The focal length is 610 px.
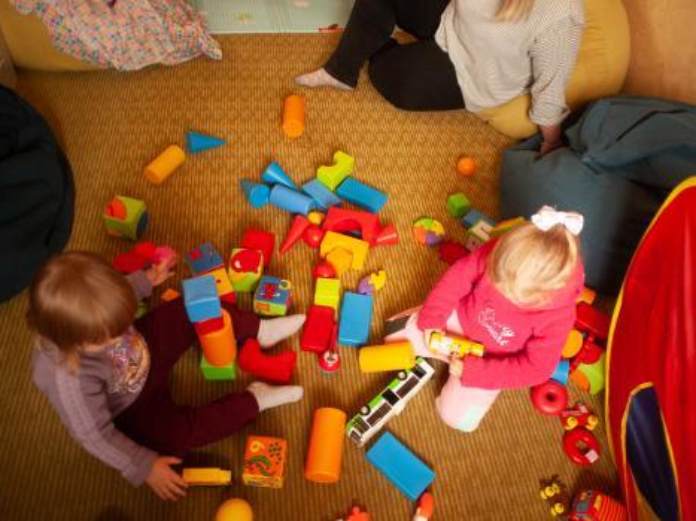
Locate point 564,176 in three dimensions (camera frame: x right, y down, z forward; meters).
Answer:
(0.48, -0.19, 1.34)

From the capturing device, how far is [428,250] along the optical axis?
4.68 feet

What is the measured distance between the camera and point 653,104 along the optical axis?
4.46 ft

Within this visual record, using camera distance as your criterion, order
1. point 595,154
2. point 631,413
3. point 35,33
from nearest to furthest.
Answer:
point 631,413 < point 595,154 < point 35,33

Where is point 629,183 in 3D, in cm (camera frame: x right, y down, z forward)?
(61, -17, 130)

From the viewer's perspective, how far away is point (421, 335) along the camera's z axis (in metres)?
1.20

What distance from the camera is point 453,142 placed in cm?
165

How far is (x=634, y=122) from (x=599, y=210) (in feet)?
0.72

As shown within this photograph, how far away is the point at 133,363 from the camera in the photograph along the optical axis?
1.02 metres

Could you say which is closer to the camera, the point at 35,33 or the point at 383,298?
the point at 383,298

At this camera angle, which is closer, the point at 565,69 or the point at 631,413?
the point at 631,413

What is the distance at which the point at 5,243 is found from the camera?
1201 mm

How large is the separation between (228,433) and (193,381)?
151mm

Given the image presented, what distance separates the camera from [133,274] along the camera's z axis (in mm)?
1216

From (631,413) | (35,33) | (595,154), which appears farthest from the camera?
(35,33)

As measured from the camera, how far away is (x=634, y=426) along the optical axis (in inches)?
42.4

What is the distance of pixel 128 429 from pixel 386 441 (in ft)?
1.48

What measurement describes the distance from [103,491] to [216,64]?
3.86 feet

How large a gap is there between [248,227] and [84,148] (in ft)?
1.57

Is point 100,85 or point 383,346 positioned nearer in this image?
point 383,346

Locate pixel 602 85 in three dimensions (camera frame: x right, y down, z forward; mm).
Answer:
(651, -447, 1529)

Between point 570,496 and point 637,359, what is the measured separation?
11.4 inches

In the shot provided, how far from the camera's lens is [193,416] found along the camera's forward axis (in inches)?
42.8
